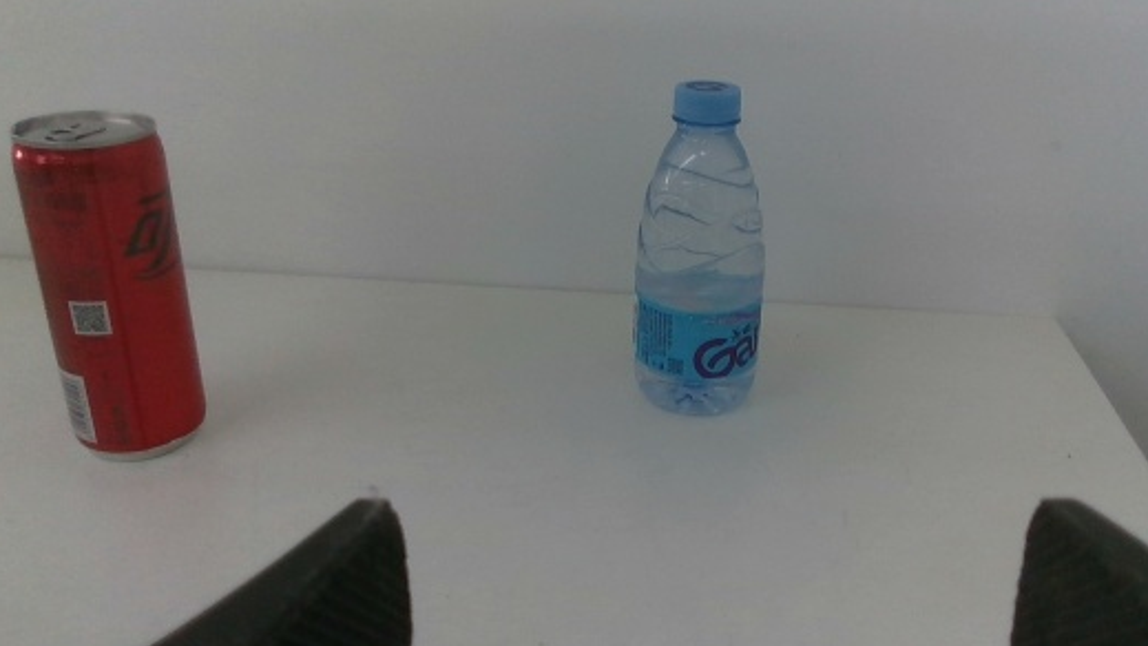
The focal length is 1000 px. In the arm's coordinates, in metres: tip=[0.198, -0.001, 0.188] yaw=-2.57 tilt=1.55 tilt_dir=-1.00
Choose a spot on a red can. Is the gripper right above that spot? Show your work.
Red can: at (89, 155)
Spot straight below the gripper: below the image
Offset right in the image ≈ -0.236 m
Offset up in the image ≈ 0.297 m
Image right, in the arm's axes = (cos(yaw), sin(yaw)) = (cos(-2.57), sin(-2.57)) = (-0.841, -0.541)
Image up, in the arm's axes = (-sin(yaw), cos(yaw)) = (0.541, -0.841)
Move = offset right · image right + offset up · image up = -0.236 · (-0.841, -0.541) + 0.297 · (0.541, -0.841) = (0.359, -0.122) m
Target = tip + move = (0.198, -0.001) + (0.359, -0.122) = (0.557, -0.123) m
Distance to move = √(0.359² + (-0.122)²) = 0.379 m
Lined up (within 0.02 m)? 0.379 ≥ 0.02, so no
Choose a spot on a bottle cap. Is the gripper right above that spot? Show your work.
Bottle cap: at (708, 98)
Spot straight below the gripper: below the image
Offset right in the image ≈ 0.016 m
Offset up in the image ≈ 0.373 m
Image right, in the arm's axes = (cos(yaw), sin(yaw)) = (cos(-2.57), sin(-2.57)) = (-0.841, -0.541)
Image up, in the arm's axes = (-sin(yaw), cos(yaw)) = (0.541, -0.841)
Move = offset right · image right + offset up · image up = 0.016 · (-0.841, -0.541) + 0.373 · (0.541, -0.841) = (0.188, -0.322) m
Target = tip + move = (0.198, -0.001) + (0.188, -0.322) = (0.386, -0.323) m
Distance to move = √(0.188² + (-0.322)²) = 0.373 m
Lined up (within 0.02 m)? 0.373 ≥ 0.02, so no
